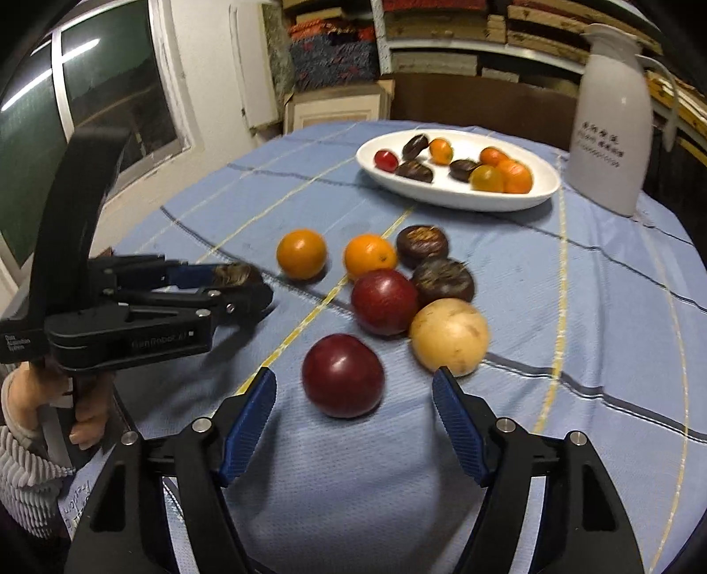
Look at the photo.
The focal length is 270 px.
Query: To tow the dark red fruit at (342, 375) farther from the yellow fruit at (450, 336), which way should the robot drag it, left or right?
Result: Left.
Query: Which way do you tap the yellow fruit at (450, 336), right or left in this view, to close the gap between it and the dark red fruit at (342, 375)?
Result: Left.
